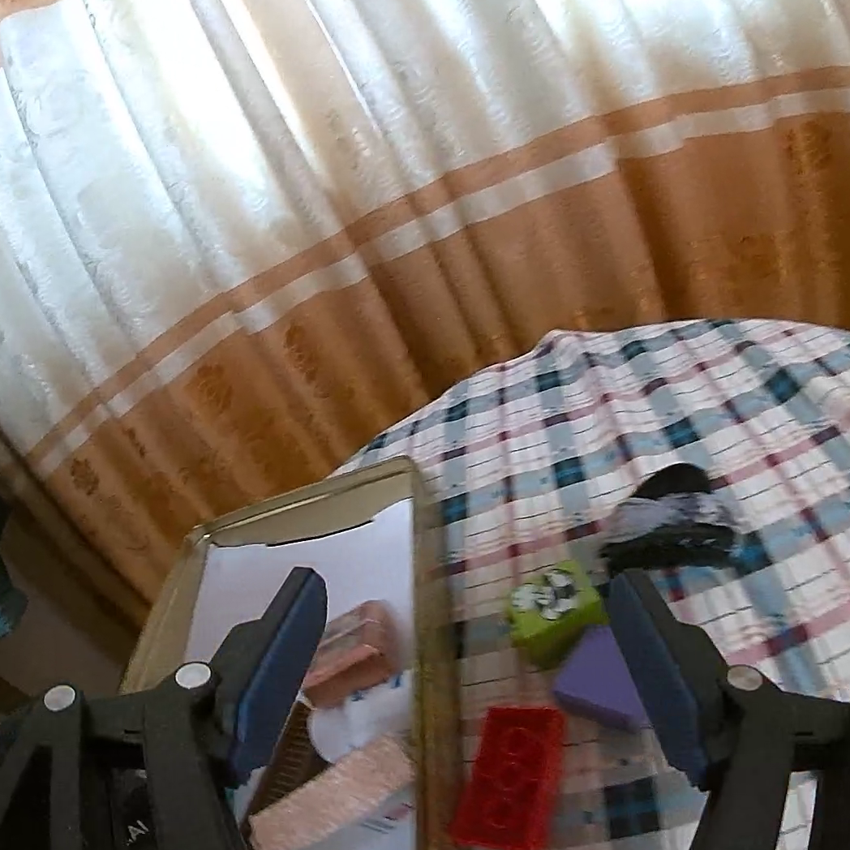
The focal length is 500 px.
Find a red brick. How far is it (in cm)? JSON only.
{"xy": [513, 778], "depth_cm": 16.3}
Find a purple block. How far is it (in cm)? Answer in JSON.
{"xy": [598, 680], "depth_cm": 18.5}
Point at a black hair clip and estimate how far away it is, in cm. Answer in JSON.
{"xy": [675, 526], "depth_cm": 21.9}
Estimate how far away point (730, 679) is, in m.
0.071
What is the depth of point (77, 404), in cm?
72.2
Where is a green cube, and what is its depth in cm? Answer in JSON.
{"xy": [553, 611], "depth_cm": 21.0}
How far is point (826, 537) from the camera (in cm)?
19.8
